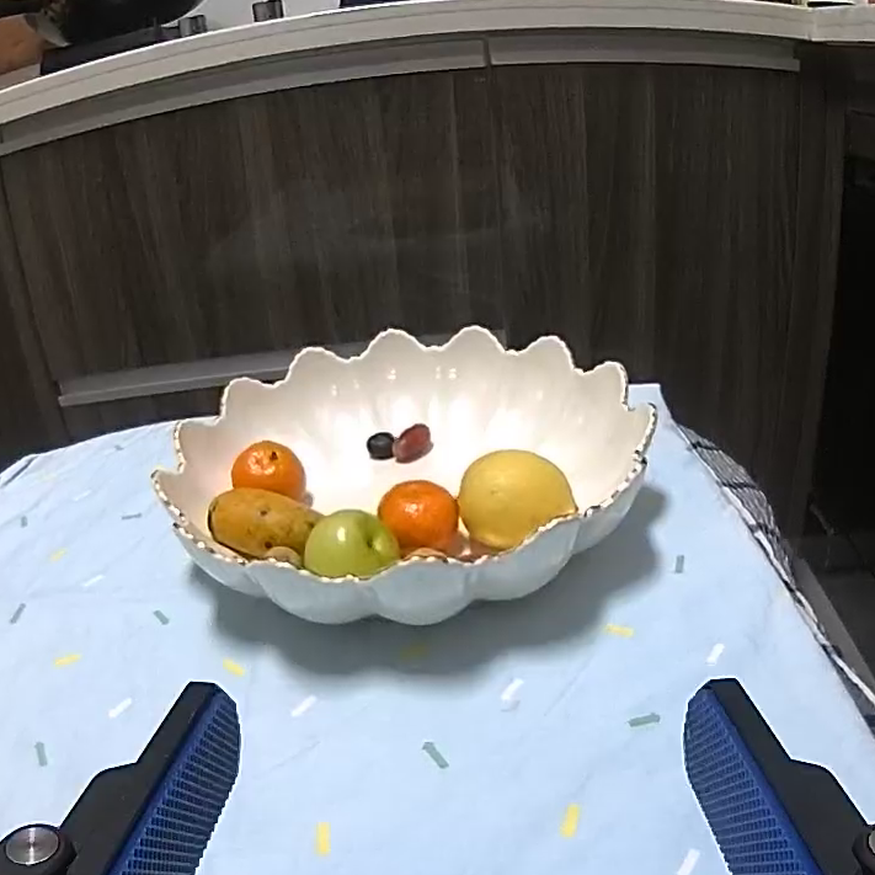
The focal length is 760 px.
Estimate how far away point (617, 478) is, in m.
0.405
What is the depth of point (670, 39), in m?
0.689
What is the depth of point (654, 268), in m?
0.828
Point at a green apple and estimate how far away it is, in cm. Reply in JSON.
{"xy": [350, 543], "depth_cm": 36.7}
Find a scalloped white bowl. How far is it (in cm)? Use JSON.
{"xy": [480, 399], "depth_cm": 52.7}
